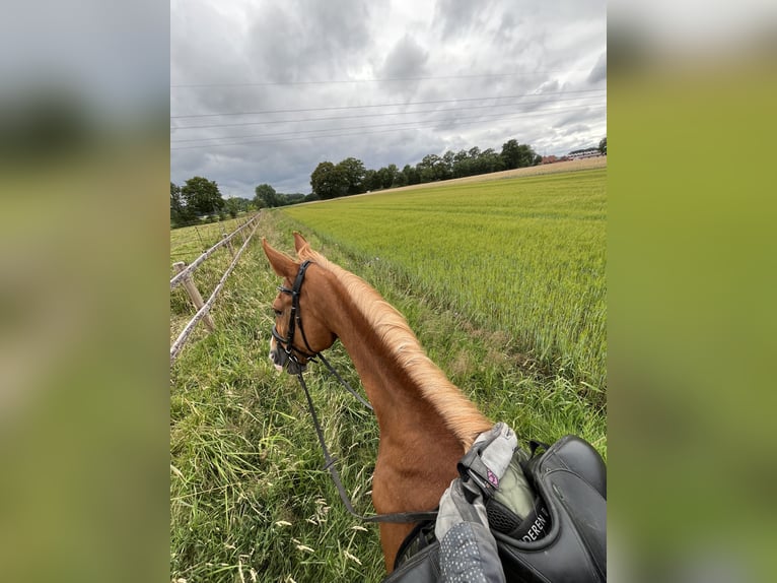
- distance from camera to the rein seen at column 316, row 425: 1.476 meters
